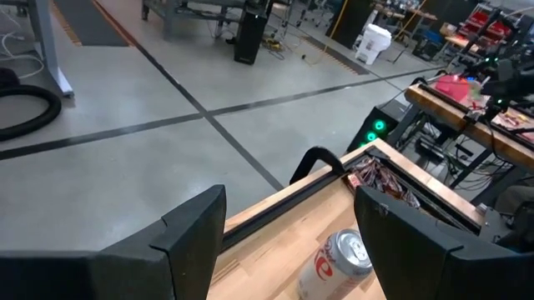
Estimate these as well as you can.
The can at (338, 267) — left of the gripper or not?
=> no
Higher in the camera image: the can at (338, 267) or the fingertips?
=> In the camera image, the fingertips appear higher than the can at (338, 267).
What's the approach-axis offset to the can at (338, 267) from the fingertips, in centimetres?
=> About 16.1 centimetres along the axis.
